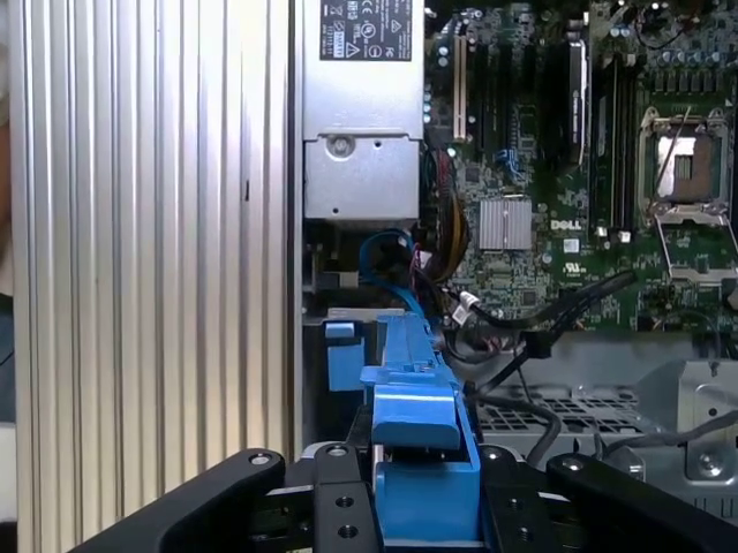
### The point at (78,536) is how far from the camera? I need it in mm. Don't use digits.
four hundred twenty-nine millimetres

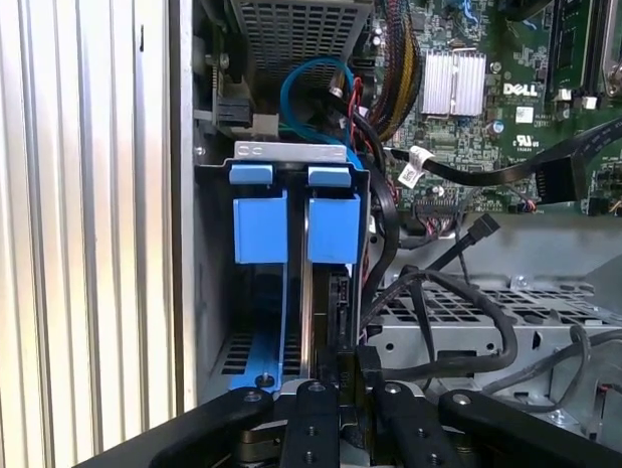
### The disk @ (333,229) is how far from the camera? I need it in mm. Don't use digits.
one hundred sixty millimetres

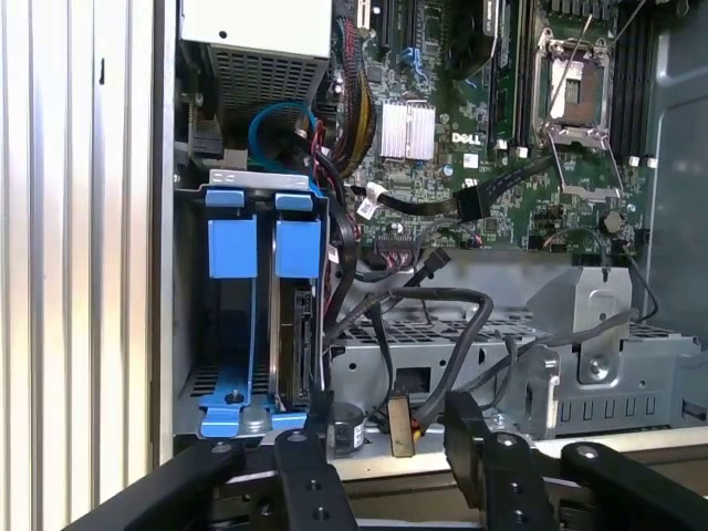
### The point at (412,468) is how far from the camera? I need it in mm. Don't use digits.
two hundred ten millimetres

